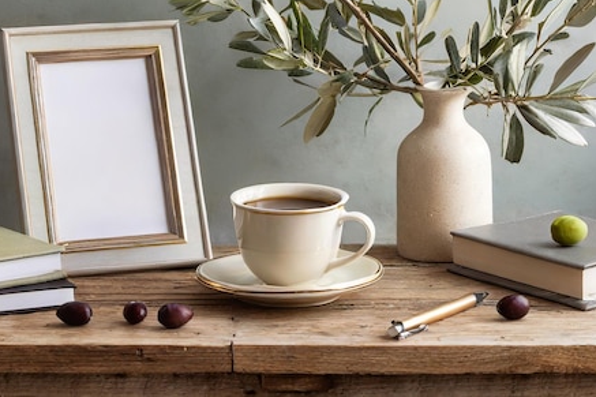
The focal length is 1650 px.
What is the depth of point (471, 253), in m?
1.441
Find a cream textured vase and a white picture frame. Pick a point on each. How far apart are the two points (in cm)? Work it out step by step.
Cream textured vase: pixel (441, 179), depth ~ 148.8 cm
White picture frame: pixel (107, 143), depth ~ 149.0 cm
Difference in the image plane ~ 30.3 cm
Depth difference = 149.0 - 148.8 = 0.2 cm
Distance = sqrt(difference in the image plane**2 + depth difference**2) = sqrt(30.3**2 + 0.2**2) = 30.3 cm
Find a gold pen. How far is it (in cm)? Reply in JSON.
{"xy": [434, 315], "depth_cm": 129.8}
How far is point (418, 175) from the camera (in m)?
1.496
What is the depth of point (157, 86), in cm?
150.4
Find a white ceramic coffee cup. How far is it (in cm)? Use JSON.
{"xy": [293, 231], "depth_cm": 133.5}
